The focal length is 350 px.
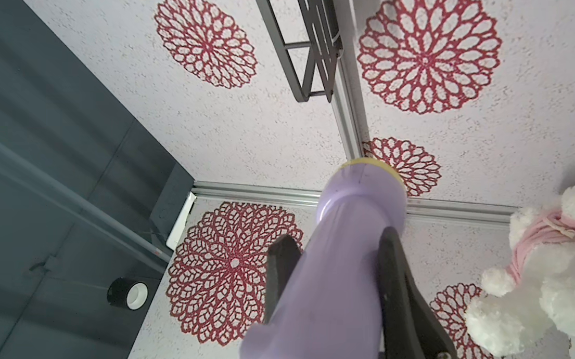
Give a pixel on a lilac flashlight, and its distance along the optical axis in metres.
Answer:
(332, 288), 0.106 metres

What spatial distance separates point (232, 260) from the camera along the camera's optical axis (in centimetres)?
92.8

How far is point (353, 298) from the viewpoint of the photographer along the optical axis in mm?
103

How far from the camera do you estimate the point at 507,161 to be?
610 millimetres

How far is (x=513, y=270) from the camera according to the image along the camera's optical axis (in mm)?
514

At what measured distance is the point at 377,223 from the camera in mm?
142

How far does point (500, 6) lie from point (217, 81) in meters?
0.48

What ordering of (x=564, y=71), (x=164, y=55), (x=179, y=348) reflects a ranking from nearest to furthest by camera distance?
1. (x=564, y=71)
2. (x=164, y=55)
3. (x=179, y=348)

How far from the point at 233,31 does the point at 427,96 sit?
1.077 feet

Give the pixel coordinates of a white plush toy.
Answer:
(544, 277)

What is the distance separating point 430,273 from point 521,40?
1.536ft

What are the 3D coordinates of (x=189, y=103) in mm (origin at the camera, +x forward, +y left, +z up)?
(781, 195, 143)

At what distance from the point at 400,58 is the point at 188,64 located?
381 mm

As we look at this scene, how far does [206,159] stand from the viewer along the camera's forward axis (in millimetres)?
952

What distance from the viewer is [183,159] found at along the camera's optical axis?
991mm

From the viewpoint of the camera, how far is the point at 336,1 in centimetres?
49.7

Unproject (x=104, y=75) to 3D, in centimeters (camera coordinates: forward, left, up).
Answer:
(78.8, 35.5, 18.9)

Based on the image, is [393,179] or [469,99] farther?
[469,99]

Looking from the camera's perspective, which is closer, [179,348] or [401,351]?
[401,351]
